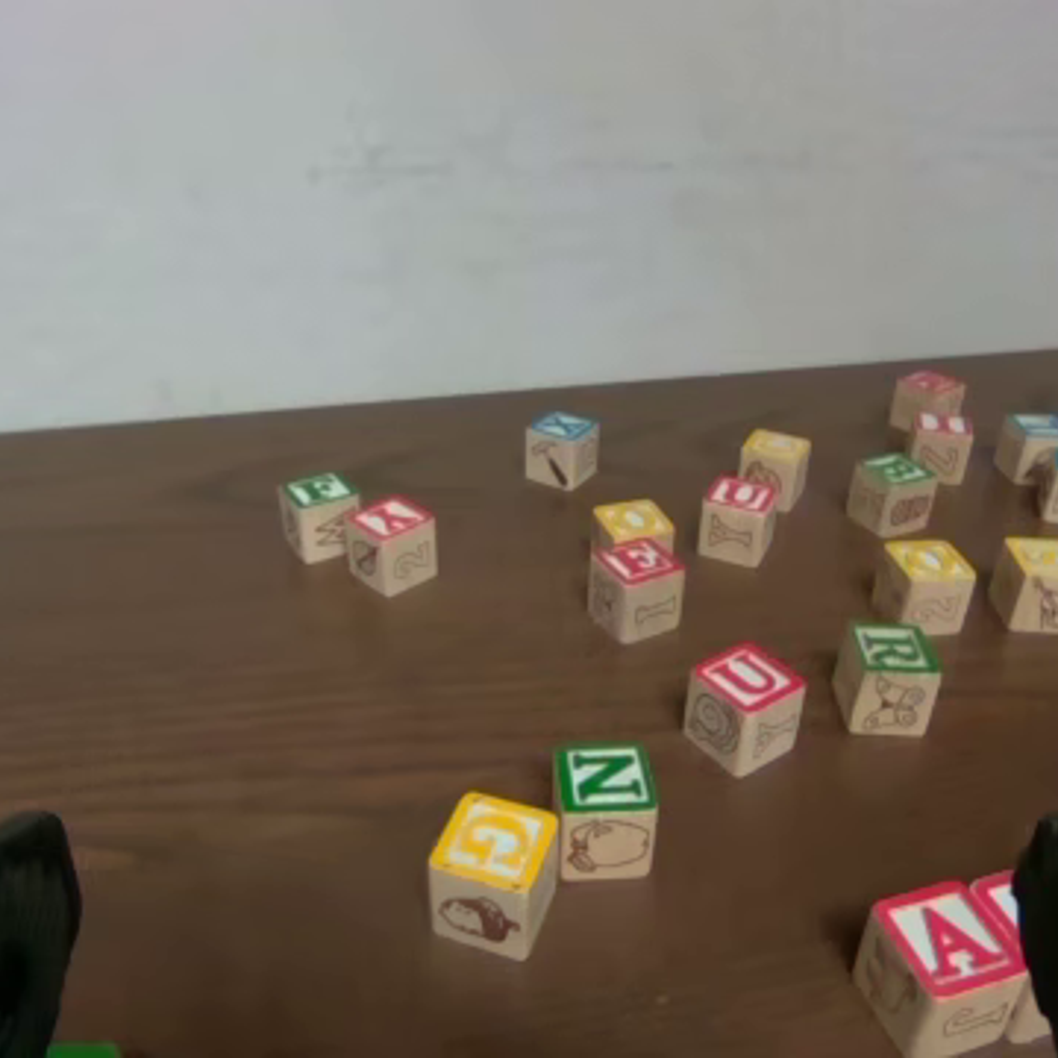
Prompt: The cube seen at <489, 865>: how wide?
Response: About 3.6 cm.

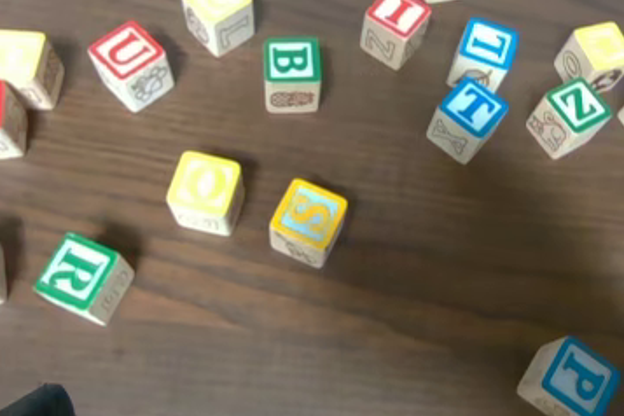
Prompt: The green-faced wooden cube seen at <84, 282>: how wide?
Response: About 3.6 cm.

